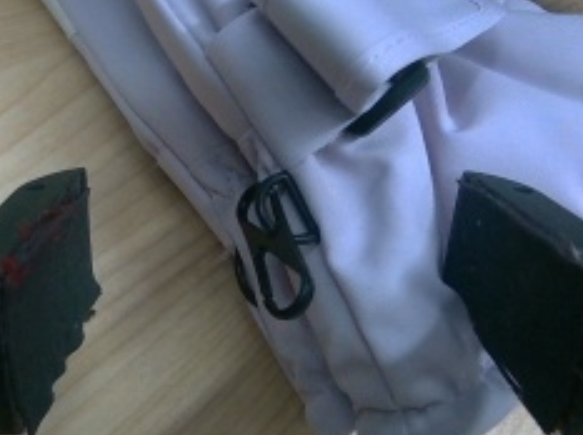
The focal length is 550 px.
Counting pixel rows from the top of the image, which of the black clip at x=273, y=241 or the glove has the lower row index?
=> the glove
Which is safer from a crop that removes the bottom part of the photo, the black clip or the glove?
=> the glove
